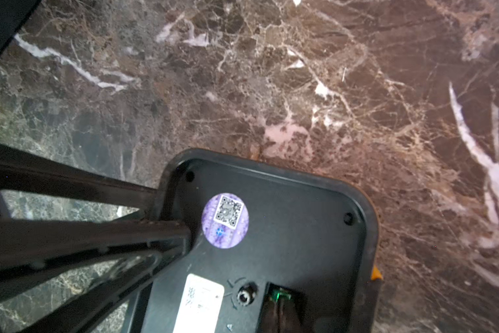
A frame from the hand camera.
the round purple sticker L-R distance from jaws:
Left by 1 inch.
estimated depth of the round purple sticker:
4 inches.
